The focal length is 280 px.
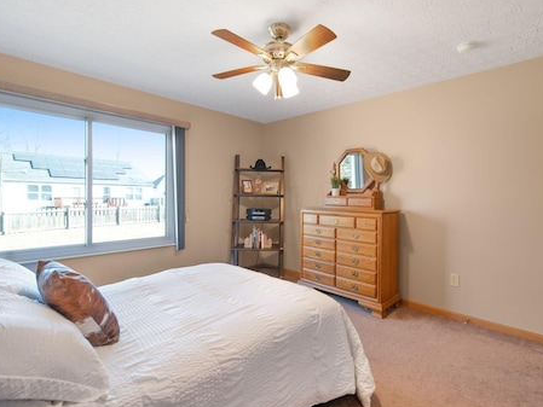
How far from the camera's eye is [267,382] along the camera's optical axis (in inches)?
50.9

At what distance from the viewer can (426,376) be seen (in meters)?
1.87

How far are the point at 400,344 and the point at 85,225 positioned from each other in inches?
128

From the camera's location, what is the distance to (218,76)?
212 centimetres

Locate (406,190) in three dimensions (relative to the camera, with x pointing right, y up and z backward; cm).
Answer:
(151, 15, -296)

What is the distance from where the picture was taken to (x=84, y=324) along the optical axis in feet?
4.18

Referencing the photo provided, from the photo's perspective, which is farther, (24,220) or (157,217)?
(157,217)

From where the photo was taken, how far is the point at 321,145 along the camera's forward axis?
374cm

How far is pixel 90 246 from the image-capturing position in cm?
311

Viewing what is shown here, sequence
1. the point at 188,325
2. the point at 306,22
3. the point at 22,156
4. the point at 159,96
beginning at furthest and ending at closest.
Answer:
the point at 159,96 > the point at 22,156 > the point at 306,22 > the point at 188,325

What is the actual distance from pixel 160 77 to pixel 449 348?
3.59m

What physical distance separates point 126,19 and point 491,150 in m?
3.12

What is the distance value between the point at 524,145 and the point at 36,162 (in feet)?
14.4

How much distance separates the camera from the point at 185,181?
3.66 meters

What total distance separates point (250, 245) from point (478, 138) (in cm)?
298

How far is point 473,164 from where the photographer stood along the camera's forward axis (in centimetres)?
249

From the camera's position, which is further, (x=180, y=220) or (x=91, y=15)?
(x=180, y=220)

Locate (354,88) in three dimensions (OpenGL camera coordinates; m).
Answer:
(0.93, 1.26, -2.94)

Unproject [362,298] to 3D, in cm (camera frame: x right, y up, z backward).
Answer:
(96, -98, -286)

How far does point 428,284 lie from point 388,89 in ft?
7.02

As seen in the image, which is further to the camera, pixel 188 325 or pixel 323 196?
pixel 323 196

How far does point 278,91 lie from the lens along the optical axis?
207 centimetres

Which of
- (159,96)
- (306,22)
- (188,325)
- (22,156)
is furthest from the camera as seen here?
(159,96)
